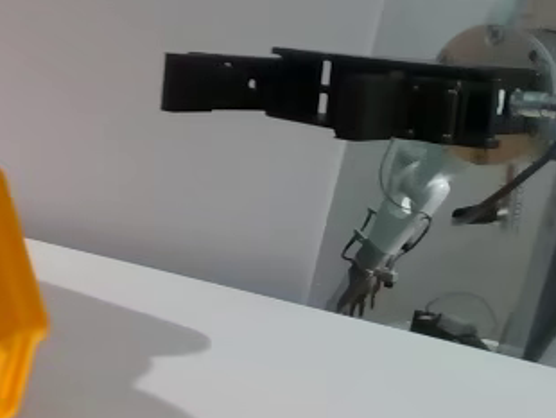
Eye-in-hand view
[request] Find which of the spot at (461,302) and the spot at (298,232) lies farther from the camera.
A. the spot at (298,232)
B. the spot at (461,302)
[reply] B. the spot at (461,302)
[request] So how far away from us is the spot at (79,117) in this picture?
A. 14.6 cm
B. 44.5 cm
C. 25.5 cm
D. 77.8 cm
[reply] D. 77.8 cm
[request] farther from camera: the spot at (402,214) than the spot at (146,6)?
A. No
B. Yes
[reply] B. Yes
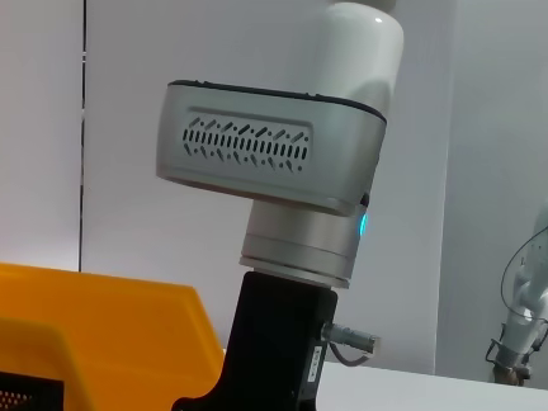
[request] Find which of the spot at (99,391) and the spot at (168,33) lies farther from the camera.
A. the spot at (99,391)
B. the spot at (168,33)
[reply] B. the spot at (168,33)
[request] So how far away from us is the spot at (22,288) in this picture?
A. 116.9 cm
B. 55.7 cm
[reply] B. 55.7 cm
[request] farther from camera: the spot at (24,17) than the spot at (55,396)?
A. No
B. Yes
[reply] B. Yes
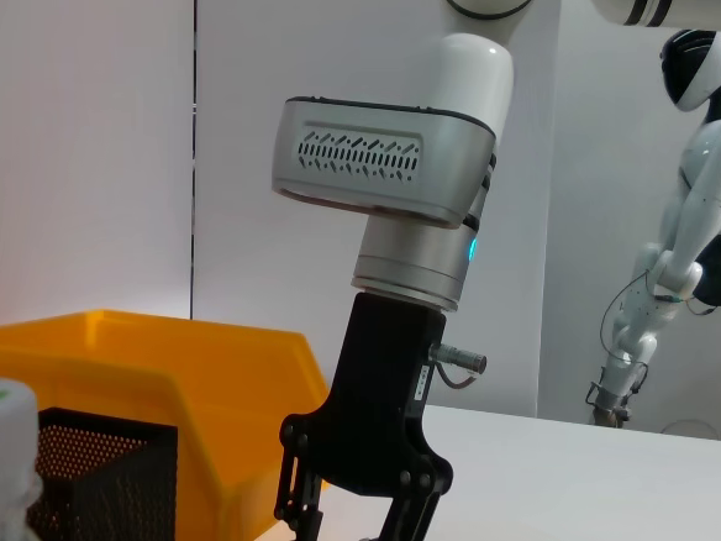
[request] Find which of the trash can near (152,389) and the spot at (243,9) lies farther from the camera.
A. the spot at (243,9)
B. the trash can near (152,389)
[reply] A. the spot at (243,9)
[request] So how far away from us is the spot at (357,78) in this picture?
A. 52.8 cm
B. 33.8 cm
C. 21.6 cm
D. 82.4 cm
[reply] D. 82.4 cm
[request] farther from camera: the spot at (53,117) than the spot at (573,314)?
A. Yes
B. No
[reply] B. No
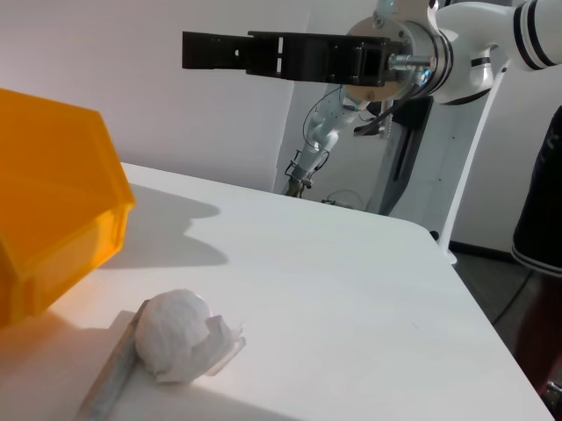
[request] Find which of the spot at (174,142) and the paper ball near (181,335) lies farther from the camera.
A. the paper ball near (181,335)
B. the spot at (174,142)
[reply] B. the spot at (174,142)
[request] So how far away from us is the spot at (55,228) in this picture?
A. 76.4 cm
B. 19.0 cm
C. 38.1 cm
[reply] C. 38.1 cm
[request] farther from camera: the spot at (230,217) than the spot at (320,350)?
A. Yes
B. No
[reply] A. Yes
